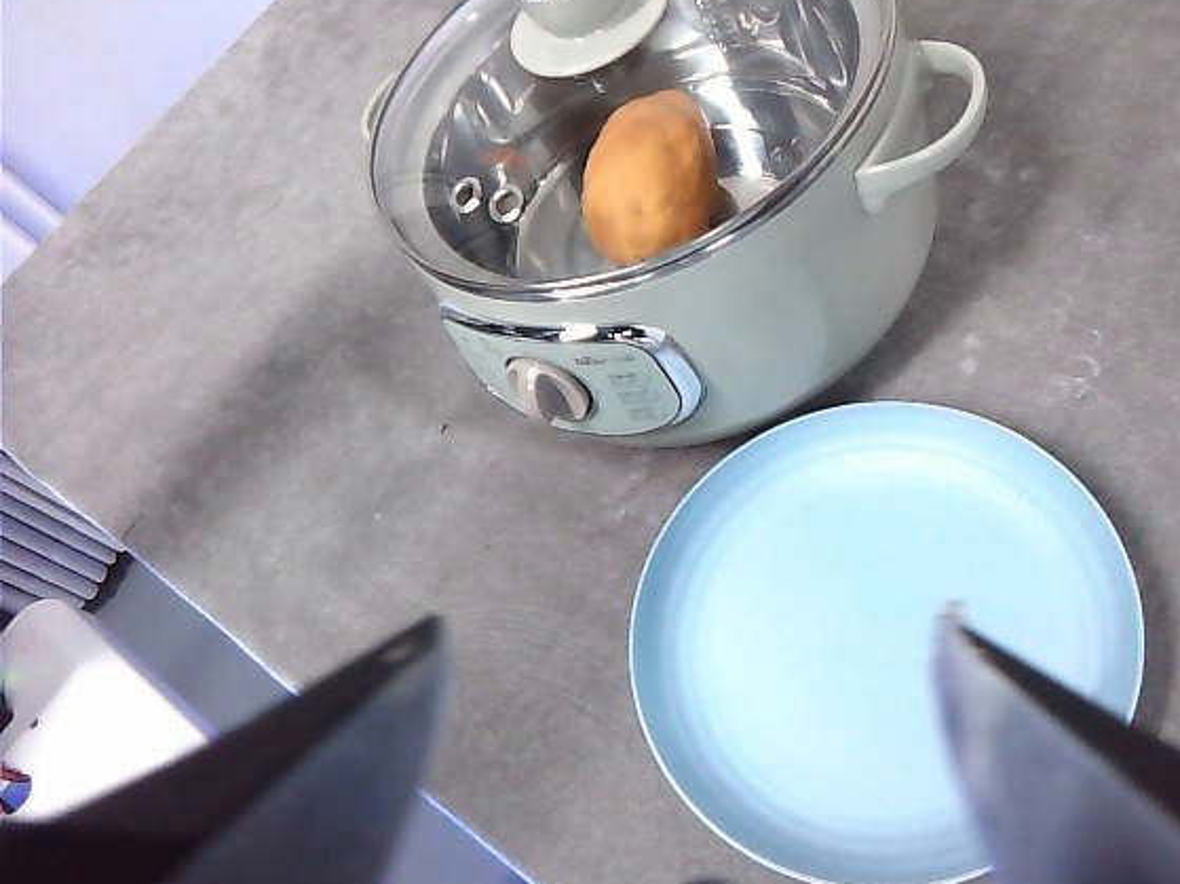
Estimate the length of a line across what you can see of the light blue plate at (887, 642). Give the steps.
True size ≈ 20.1 cm
Edges: (704, 822), (1050, 456)
Apparent size = √((1050 - 704)² + (822 - 456)²) = 504 px
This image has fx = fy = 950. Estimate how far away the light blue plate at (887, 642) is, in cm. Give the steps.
Depth = focal length × true size / apparent size = 950 × 20.1 / 504 = 37.9 cm
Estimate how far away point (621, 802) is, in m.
0.400
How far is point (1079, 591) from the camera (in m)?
0.374
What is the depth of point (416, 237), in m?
0.419
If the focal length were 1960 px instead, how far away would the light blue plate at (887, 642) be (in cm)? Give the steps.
Depth = focal length × true size / apparent size = 1960 × 20.1 / 504 = 78.2 cm
